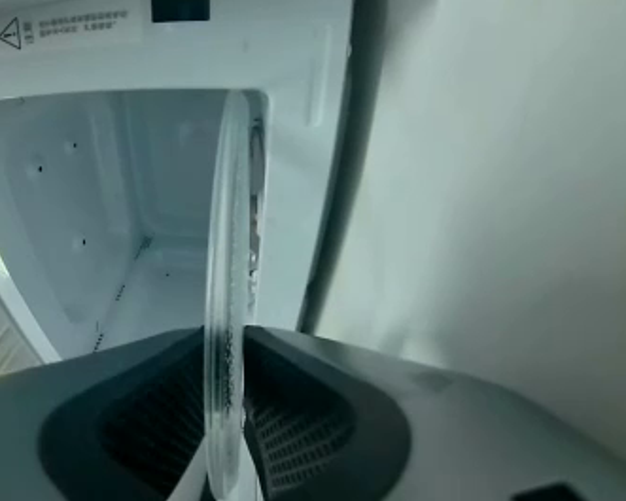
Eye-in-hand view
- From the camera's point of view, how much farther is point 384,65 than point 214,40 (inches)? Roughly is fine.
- about 1 inch
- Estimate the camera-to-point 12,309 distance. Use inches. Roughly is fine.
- about 6 inches
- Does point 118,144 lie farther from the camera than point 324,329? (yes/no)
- yes
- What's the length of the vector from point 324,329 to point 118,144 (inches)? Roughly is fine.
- about 13 inches
